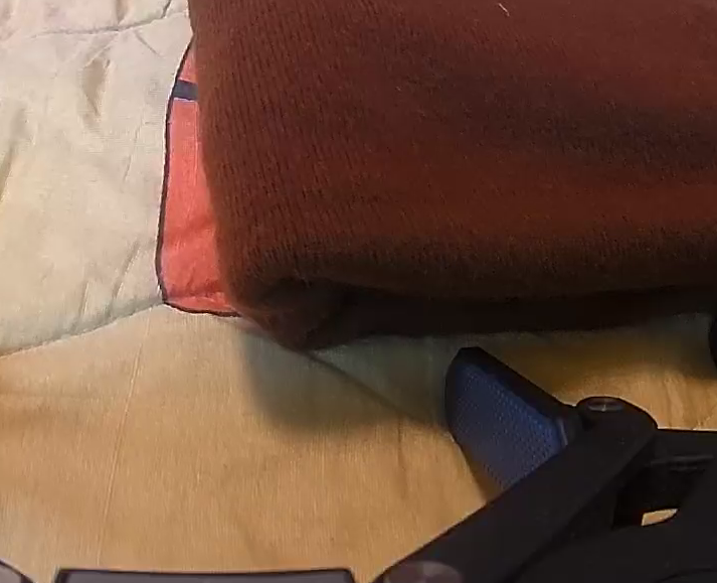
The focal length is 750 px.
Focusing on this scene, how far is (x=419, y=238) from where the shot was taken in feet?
0.449

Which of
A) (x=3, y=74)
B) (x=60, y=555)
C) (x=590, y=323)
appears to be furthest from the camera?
(x=3, y=74)

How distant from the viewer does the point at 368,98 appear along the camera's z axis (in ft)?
0.505

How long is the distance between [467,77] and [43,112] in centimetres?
12.5

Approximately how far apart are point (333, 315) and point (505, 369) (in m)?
0.038

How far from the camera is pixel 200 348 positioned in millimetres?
157

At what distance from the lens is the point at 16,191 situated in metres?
0.179

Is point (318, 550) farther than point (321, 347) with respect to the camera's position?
No

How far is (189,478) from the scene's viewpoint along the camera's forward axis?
0.135 meters

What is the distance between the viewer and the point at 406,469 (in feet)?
0.474

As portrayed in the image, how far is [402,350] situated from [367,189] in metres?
0.040

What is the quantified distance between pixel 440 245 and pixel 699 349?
0.276ft

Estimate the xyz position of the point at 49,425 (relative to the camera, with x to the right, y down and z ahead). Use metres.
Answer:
(-0.059, 0.027, 0.137)

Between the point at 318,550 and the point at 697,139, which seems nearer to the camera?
the point at 318,550

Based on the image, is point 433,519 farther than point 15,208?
No

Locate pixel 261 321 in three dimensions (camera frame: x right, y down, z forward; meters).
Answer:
(-0.019, 0.006, 0.147)

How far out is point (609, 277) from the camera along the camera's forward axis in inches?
5.73

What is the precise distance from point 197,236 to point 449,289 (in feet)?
0.225

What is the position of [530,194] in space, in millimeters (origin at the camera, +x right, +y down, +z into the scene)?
(35, -18, 147)

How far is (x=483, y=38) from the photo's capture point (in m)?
0.170

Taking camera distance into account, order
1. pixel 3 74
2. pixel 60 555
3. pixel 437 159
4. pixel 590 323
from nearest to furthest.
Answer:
1. pixel 60 555
2. pixel 437 159
3. pixel 590 323
4. pixel 3 74

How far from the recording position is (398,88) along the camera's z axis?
6.17 inches

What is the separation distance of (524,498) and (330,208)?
72mm
